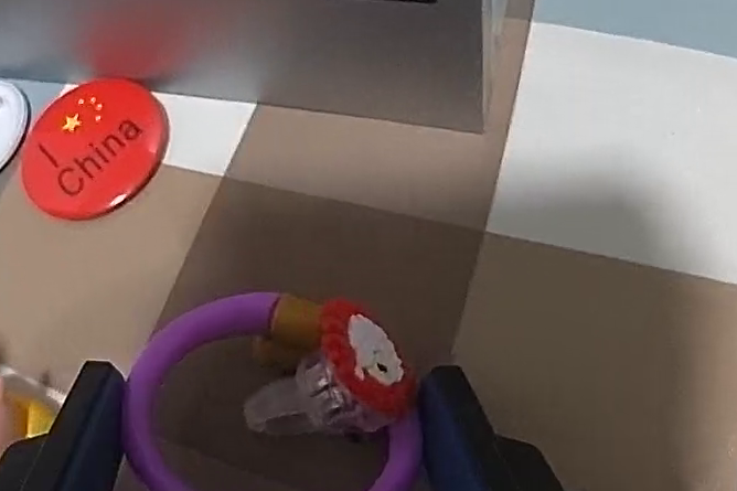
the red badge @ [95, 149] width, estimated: 4.3 cm
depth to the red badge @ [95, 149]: 17.2 cm
